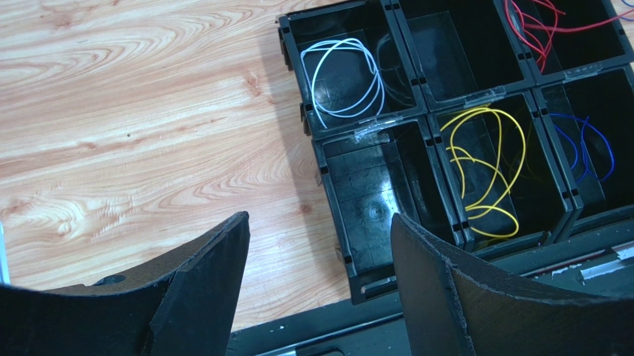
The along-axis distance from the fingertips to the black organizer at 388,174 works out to 18.0 centimeters.
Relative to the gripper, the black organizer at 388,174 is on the right.
